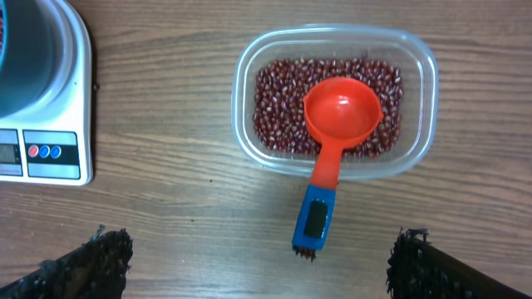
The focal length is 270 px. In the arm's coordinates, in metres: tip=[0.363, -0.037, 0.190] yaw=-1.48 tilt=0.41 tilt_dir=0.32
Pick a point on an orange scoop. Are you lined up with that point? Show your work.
Orange scoop: pixel (342, 104)
Going straight down, the gripper lands at: (282, 174)
Offset right in the picture ≈ 0.057 m
Offset up in the picture ≈ 0.071 m
Picture right, in the arm's axes = (cos(yaw), sin(yaw)) = (cos(-1.48), sin(-1.48)) = (0.091, -0.996)
Picture up, in the arm's axes = (-sin(yaw), cos(yaw)) = (0.996, 0.091)
Move = offset right * picture right + offset up * picture up = 0.057 * (0.091, -0.996) + 0.071 * (0.996, 0.091) = (0.076, -0.050) m
Goal = tip + move = (0.363, -0.037) + (0.076, -0.050) = (0.439, -0.087) m
Length of the move = sqrt(0.076^2 + (-0.050)^2) = 0.091 m
Lined up (within 0.02 m)? 0.091 >= 0.02, so no
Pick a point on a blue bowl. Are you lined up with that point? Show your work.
Blue bowl: pixel (27, 56)
Going straight down, the gripper lands at: (282, 174)
Offset right in the picture ≈ -0.219 m
Offset up in the picture ≈ 0.108 m
Picture right, in the arm's axes = (cos(yaw), sin(yaw)) = (cos(-1.48), sin(-1.48)) = (0.091, -0.996)
Picture up, in the arm's axes = (-sin(yaw), cos(yaw)) = (0.996, 0.091)
Move = offset right * picture right + offset up * picture up = -0.219 * (0.091, -0.996) + 0.108 * (0.996, 0.091) = (0.088, 0.228) m
Goal = tip + move = (0.363, -0.037) + (0.088, 0.228) = (0.451, 0.191) m
Length of the move = sqrt(0.088^2 + 0.228^2) = 0.244 m
Lined up (within 0.02 m)? 0.244 >= 0.02, so no
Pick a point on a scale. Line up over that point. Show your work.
Scale: pixel (45, 131)
Going straight down, the gripper lands at: (282, 174)
Offset right in the picture ≈ -0.266 m
Offset up in the picture ≈ 0.045 m
Picture right, in the arm's axes = (cos(yaw), sin(yaw)) = (cos(-1.48), sin(-1.48)) = (0.091, -0.996)
Picture up, in the arm's axes = (-sin(yaw), cos(yaw)) = (0.996, 0.091)
Move = offset right * picture right + offset up * picture up = -0.266 * (0.091, -0.996) + 0.045 * (0.996, 0.091) = (0.021, 0.269) m
Goal = tip + move = (0.363, -0.037) + (0.021, 0.269) = (0.384, 0.232) m
Length of the move = sqrt(0.021^2 + 0.269^2) = 0.270 m
Lined up already (within 0.02 m)? 0.270 >= 0.02, so no
